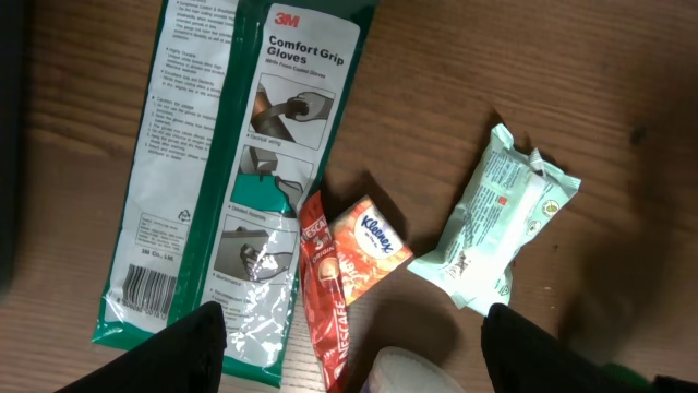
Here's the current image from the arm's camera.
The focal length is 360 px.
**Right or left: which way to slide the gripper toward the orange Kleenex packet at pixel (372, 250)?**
right

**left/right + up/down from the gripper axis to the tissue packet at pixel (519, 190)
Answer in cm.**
right 11.8 cm / down 3.3 cm

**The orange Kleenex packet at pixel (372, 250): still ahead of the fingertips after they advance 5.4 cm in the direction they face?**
yes

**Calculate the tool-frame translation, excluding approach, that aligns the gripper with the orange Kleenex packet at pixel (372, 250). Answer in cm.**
right 1.5 cm / down 6.8 cm

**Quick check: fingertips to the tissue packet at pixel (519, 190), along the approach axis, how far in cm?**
15.3 cm

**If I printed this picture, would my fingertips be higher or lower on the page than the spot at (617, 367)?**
higher

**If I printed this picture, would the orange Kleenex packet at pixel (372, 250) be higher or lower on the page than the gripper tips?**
higher

